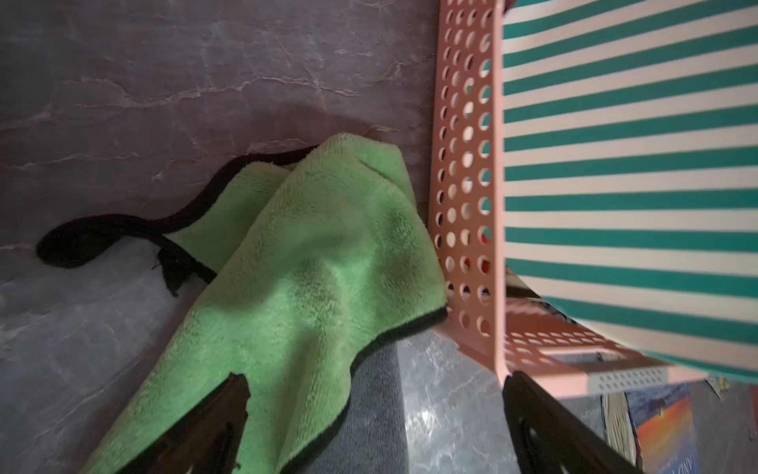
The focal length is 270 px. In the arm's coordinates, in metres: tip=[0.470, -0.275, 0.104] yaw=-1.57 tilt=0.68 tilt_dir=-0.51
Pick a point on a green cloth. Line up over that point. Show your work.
Green cloth: pixel (314, 242)
Spot straight below the gripper: (339, 343)
Error right in the picture ≈ -0.015 m
Error up in the picture ≈ 0.052 m
Picture right, in the arm's axes = (cos(yaw), sin(yaw)) = (cos(-1.57), sin(-1.57)) = (0.001, -1.000)
Picture up, in the arm's axes = (-sin(yaw), cos(yaw)) = (1.000, 0.001)
Move = error right · picture right + error up · picture up = -0.015 · (0.001, -1.000) + 0.052 · (1.000, 0.001) = (0.052, 0.015) m
Goal = tip + move = (0.470, -0.275) + (0.052, 0.015) = (0.522, -0.260) m
Distance to move = √(0.052² + 0.015²) = 0.054 m
Lined up to begin with (within 0.02 m)? 0.054 ≥ 0.02, so no
